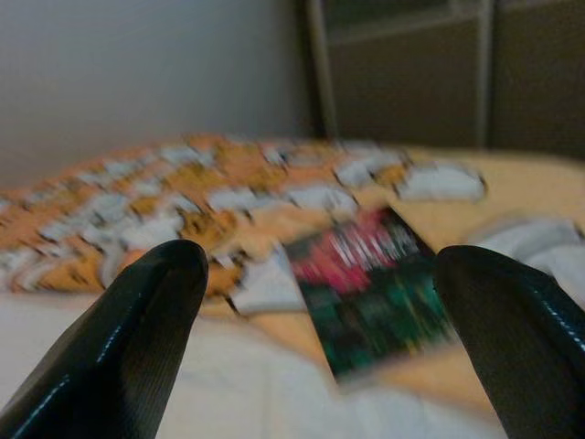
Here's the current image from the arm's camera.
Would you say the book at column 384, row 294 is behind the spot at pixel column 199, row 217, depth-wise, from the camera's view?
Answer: no
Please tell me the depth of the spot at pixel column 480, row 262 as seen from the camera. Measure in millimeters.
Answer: roughly 84 mm
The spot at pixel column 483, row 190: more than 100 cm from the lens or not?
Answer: no
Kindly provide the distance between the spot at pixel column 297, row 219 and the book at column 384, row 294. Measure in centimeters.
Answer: roughly 19.3 cm
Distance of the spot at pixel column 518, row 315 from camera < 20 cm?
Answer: yes
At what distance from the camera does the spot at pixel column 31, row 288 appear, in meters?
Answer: roughly 0.517 m
